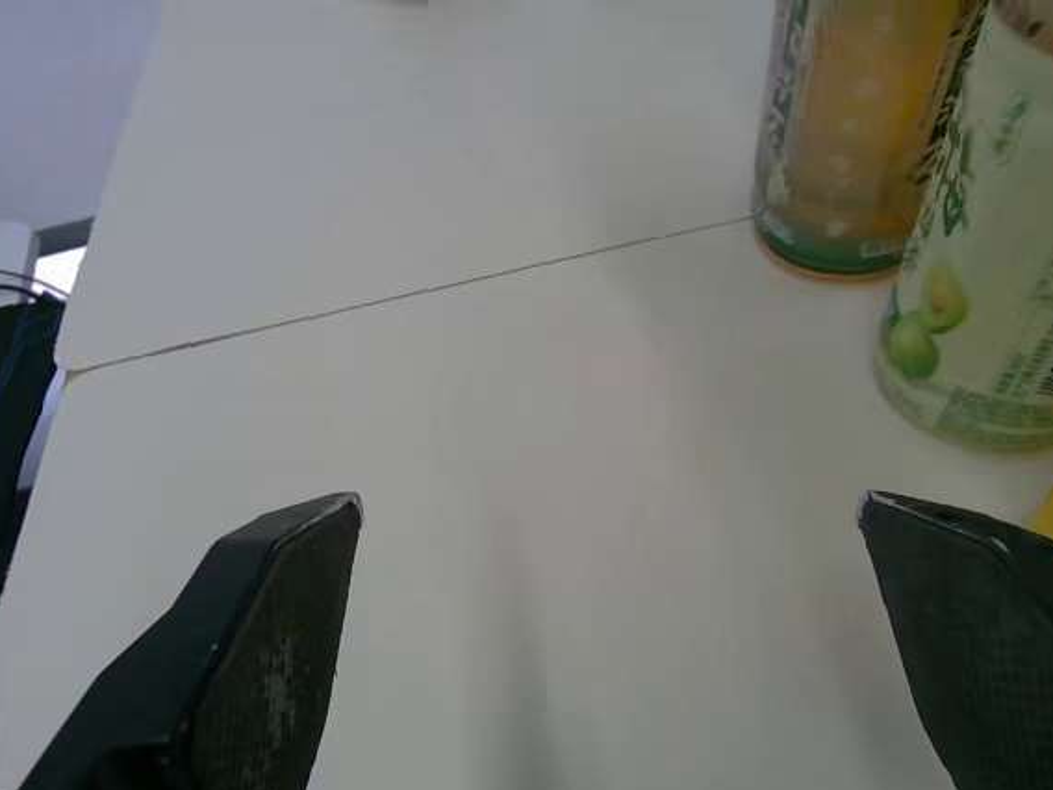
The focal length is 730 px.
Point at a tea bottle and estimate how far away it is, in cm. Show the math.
Pixel: (842, 130)
Edges: (760, 119), (928, 141)
Size in pixels = √((928 − 760)² + (141 − 119)²) = 169 px
Actual size ≈ 5.2 cm
Distance from the camera = focal length × actual size / size in pixels = 730 × 5.2 / 169 = 22.5 cm
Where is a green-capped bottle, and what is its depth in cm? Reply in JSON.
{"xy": [1009, 243], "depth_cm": 15.7}
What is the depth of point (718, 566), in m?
0.193
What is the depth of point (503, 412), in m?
0.236
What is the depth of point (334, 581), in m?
0.090
